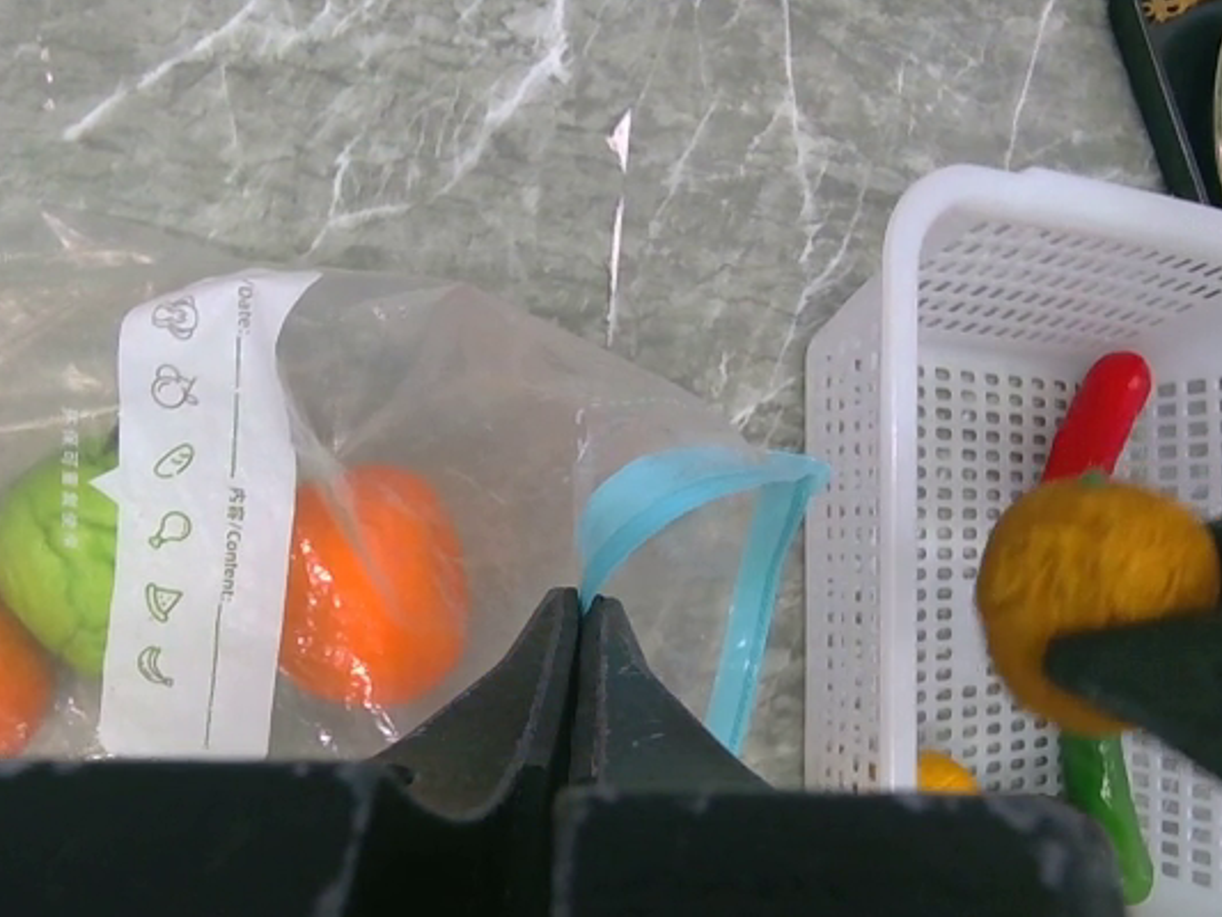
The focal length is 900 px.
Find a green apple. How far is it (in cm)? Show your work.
Location: (56, 530)
Edge pixels: (50, 648), (56, 454)
Span in pixels = √((56 - 50)² + (648 - 454)²) = 194 px
Real span ≈ 5.3 cm
Depth = focal length · real span / span in pixels = 900 · 5.3 / 194 = 24.6 cm
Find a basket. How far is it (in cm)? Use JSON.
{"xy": [945, 370], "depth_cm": 42.6}
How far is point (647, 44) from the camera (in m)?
0.372
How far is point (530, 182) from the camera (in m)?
0.349
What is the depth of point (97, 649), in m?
0.235
